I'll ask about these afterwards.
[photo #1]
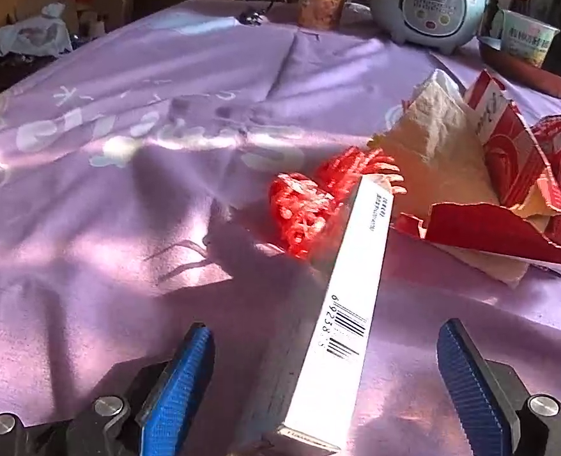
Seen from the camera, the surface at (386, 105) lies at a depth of 36.4 centimetres.
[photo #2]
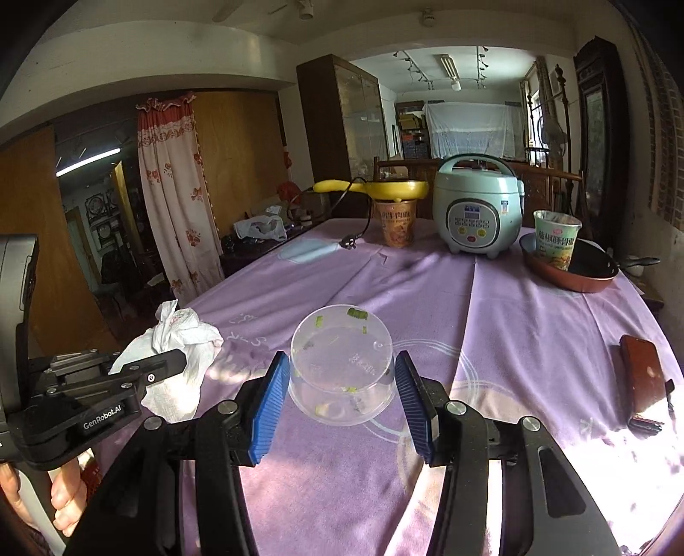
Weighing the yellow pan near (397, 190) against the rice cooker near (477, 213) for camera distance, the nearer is the rice cooker.
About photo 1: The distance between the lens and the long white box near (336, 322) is 9.6 centimetres.
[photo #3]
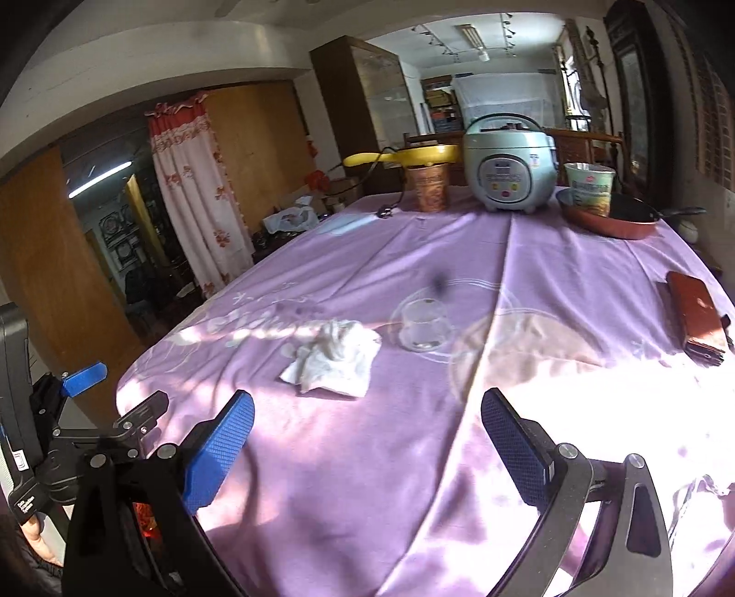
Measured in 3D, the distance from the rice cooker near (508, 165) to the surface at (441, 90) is 513.6 centimetres.
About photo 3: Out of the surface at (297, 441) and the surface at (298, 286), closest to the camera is the surface at (297, 441).
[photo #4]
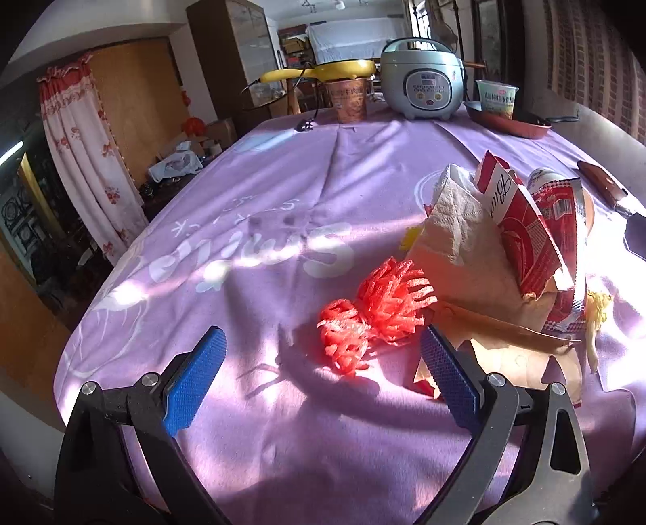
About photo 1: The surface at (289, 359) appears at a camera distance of 9.5 centimetres.
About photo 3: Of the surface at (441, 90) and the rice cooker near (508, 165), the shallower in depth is the rice cooker near (508, 165).
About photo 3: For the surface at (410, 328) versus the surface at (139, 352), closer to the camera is the surface at (410, 328).
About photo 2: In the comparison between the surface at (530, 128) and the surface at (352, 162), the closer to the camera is the surface at (352, 162).
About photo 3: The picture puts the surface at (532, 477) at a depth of 6.3 centimetres.
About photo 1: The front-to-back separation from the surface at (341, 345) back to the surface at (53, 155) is 15.8 centimetres.
